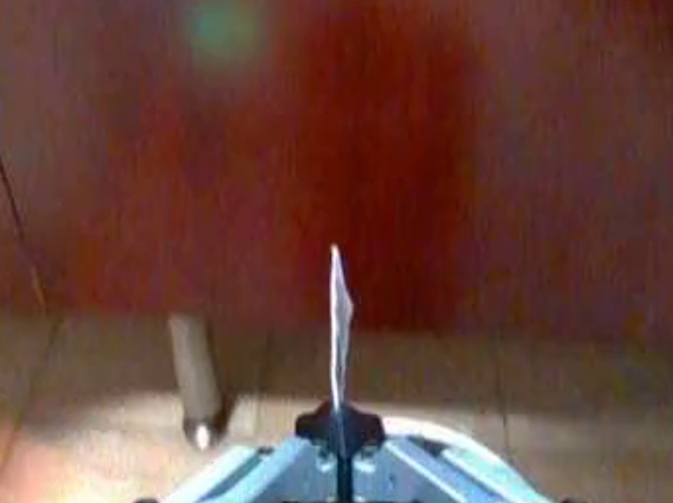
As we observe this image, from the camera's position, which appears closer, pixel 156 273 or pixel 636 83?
pixel 636 83

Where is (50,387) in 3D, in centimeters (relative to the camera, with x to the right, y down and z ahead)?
(-37.8, 13.4, 82.8)

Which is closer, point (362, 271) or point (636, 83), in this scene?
point (636, 83)

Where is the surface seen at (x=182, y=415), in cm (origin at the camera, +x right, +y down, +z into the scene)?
(-19.6, 15.5, 80.6)

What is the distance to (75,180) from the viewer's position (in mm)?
551

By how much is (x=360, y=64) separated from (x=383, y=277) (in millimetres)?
164

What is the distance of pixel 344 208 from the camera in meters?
0.550

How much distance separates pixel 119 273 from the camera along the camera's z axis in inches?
23.76

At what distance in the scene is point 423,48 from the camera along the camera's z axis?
476mm

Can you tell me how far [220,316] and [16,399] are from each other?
0.368 metres

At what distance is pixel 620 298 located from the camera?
1.944 feet

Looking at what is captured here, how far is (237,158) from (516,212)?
0.776ft

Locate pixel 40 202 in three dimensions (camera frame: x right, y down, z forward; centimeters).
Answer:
(-26.9, -3.4, 56.5)

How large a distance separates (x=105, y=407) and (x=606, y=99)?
0.638m

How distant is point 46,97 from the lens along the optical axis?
1.668 feet

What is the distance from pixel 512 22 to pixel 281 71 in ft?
0.564

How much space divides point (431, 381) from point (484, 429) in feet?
0.267

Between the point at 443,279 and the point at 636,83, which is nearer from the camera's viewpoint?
the point at 636,83

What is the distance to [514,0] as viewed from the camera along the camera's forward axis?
455 millimetres

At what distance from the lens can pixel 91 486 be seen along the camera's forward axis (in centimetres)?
74.5

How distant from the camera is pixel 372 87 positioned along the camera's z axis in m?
0.493
